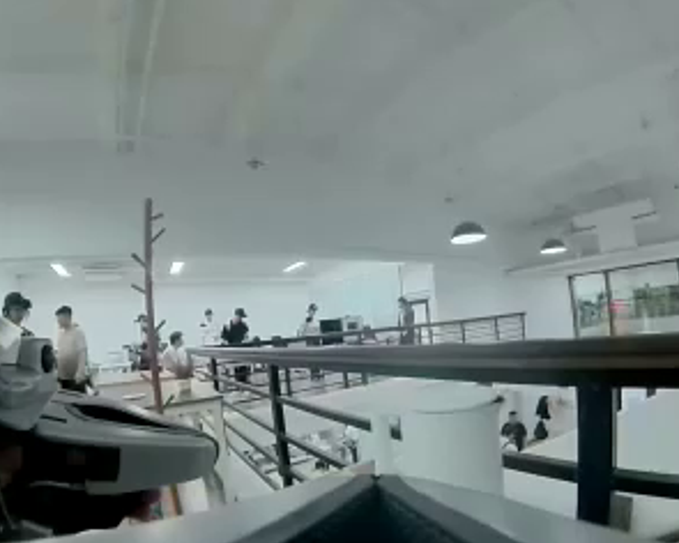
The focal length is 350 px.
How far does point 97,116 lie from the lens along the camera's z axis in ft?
10.533

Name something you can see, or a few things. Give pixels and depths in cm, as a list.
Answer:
- kettle (438, 431): 38.7 cm

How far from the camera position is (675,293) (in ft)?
14.060

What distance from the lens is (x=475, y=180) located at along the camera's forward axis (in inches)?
200.83

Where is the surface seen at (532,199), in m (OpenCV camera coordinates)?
(3.177, -1.274, 5.239)

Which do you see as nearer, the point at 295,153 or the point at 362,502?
the point at 362,502

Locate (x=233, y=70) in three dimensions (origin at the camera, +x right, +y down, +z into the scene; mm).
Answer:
(-1062, -1982, 3205)

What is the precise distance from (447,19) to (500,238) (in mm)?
4090

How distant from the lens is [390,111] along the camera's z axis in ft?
12.829

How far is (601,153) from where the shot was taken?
3.893 m

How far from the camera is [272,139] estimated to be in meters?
4.389

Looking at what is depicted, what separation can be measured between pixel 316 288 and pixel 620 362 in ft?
16.830

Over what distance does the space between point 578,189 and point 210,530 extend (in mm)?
6283

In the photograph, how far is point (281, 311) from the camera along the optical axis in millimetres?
5311

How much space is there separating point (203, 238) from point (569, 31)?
475.1cm

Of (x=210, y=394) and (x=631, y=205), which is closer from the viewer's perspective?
(x=210, y=394)

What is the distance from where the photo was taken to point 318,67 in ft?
10.783

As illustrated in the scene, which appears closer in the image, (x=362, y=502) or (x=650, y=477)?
(x=362, y=502)
